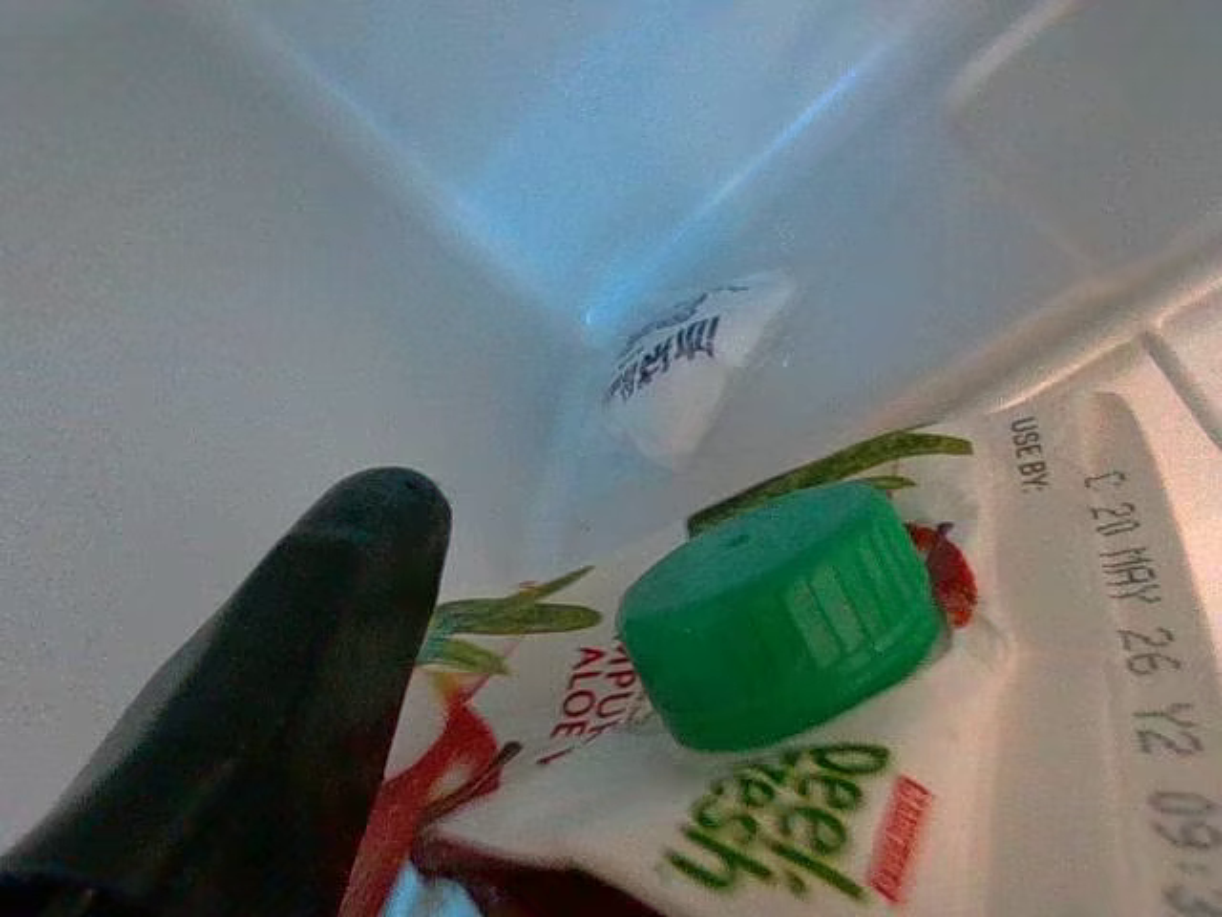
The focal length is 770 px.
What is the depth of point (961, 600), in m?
0.08
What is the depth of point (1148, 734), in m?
0.07
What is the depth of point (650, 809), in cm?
6.6
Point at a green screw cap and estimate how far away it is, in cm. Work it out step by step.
Pixel: (795, 610)
Edges: (646, 685), (915, 550)
Size in the image = sqrt((915 - 646)^2 + (685 - 550)^2) = 301 px
Real size ≈ 2.9 cm
Depth = focal length * real size / size in the image = 770 * 2.9 / 301 = 7.4 cm
